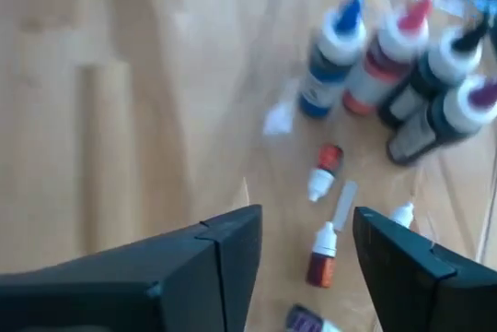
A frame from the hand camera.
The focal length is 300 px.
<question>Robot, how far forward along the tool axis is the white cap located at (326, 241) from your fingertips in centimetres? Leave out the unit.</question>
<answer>10.0</answer>
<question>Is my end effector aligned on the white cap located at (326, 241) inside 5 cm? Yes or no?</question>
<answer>No</answer>
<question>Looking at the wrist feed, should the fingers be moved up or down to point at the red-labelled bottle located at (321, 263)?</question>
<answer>down</answer>
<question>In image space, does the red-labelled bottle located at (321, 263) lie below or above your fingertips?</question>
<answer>Below</answer>
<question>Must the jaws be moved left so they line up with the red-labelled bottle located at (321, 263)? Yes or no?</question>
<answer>No</answer>
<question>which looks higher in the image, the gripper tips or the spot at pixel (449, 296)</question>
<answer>The gripper tips</answer>
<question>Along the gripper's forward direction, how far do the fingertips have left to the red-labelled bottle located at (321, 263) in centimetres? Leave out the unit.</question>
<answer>8.9</answer>
